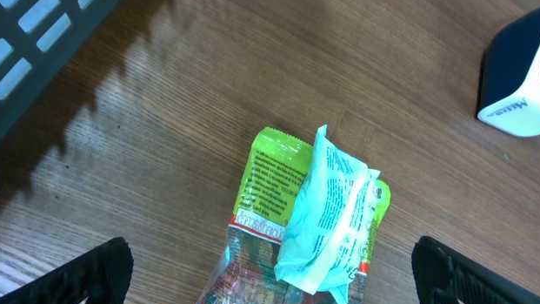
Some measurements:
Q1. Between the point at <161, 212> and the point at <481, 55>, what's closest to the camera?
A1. The point at <161, 212>.

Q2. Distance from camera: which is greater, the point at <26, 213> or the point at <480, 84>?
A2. The point at <480, 84>.

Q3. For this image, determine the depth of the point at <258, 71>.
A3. 26.0 cm.

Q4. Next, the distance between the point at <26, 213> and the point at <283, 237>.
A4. 17.9 cm.

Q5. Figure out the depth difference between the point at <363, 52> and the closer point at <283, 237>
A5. 9.2 cm.

